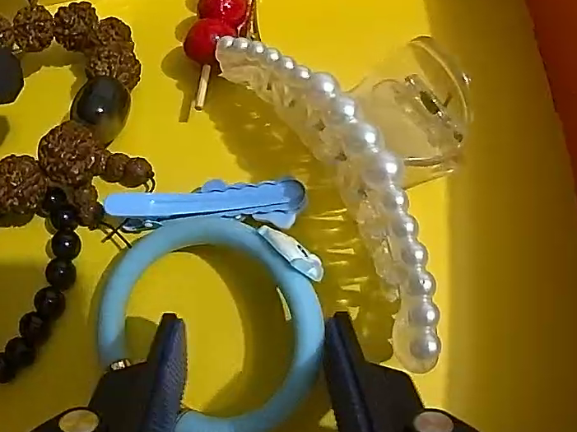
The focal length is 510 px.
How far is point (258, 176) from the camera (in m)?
0.16
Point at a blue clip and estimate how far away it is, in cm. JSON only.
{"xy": [277, 202], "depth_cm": 14.0}
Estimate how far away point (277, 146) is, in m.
0.16
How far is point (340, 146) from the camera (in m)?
0.12
